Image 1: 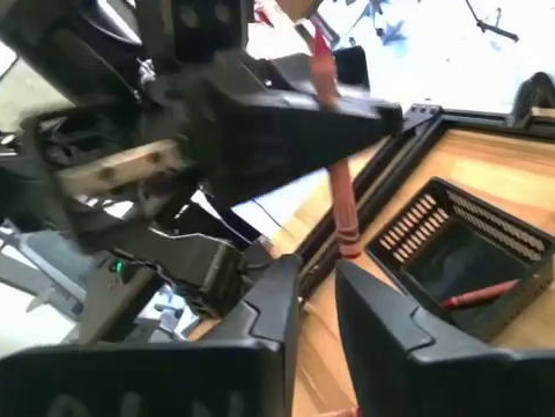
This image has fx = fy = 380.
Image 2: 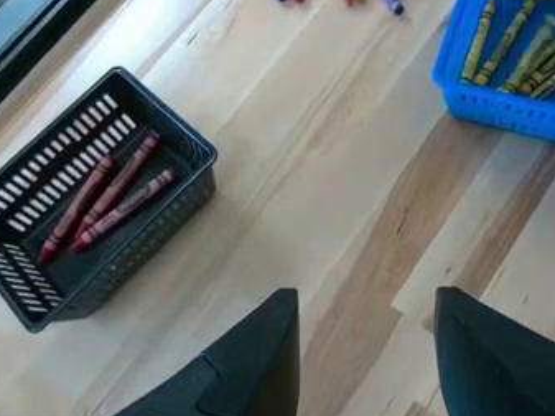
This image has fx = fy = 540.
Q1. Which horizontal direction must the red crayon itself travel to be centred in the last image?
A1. Right

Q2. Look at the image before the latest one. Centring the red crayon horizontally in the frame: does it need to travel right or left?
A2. Left

